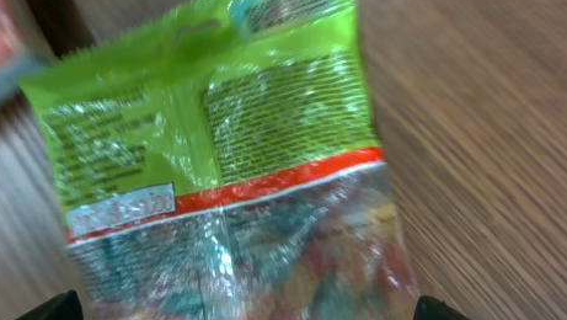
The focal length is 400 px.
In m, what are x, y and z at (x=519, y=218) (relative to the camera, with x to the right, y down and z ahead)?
(0.089, 0.022, 0.158)

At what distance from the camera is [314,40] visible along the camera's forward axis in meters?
0.15

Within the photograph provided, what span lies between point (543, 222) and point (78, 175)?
183 millimetres

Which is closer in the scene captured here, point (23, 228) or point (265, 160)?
point (265, 160)

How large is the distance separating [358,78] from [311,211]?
5.2cm

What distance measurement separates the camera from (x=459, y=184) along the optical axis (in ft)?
0.53

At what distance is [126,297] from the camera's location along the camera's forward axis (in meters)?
0.16

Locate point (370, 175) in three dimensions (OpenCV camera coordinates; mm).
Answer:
(31, 6, 148)

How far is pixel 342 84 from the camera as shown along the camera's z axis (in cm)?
15.0

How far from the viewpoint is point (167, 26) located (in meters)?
0.15

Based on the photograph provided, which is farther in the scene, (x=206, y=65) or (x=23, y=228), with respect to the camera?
(x=23, y=228)

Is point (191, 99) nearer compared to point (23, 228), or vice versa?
point (191, 99)

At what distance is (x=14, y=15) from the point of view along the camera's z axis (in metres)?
0.16

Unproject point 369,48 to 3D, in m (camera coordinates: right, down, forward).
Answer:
(0.035, -0.046, 0.169)

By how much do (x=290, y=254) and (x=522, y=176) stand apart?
93mm

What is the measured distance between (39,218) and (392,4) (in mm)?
186

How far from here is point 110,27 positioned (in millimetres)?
182

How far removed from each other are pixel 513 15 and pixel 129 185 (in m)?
0.17

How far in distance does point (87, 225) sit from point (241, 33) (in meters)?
0.10

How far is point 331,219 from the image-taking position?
0.495ft

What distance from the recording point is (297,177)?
0.15 m
